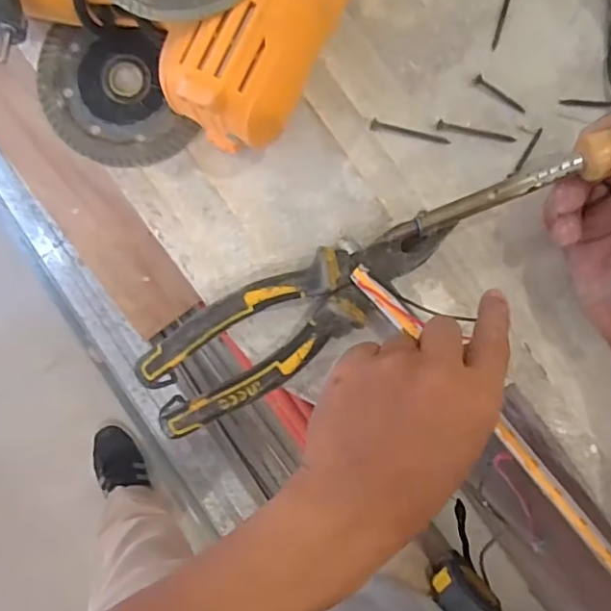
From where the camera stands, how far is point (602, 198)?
0.321m

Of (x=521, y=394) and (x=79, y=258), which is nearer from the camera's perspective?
(x=521, y=394)

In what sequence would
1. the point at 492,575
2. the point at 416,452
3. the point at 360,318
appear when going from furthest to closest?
the point at 492,575, the point at 360,318, the point at 416,452

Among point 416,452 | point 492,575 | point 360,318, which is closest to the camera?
point 416,452

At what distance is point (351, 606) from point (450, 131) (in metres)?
0.370

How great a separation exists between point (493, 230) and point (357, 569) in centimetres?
21.0

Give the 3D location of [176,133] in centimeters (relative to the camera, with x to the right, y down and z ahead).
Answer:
(-7.7, -10.3, 33.7)

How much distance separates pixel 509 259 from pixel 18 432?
1379 millimetres

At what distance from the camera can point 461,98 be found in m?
0.343

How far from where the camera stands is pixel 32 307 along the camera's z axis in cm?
139.4

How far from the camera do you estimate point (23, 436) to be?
1.391m

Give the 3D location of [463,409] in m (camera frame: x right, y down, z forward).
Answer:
(0.069, 0.045, 0.247)

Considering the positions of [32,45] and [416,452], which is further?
[32,45]

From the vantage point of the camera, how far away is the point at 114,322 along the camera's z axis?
3.370 ft

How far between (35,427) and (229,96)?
4.469ft

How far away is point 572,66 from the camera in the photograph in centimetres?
34.7

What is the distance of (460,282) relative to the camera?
0.346m

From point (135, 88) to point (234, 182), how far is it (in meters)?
0.080

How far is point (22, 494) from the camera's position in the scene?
54.45 inches

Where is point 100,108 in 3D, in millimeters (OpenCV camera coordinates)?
(-122, -117, 335)

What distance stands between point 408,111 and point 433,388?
17.9cm

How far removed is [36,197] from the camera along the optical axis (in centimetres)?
98.8

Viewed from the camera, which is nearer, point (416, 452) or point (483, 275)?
point (416, 452)
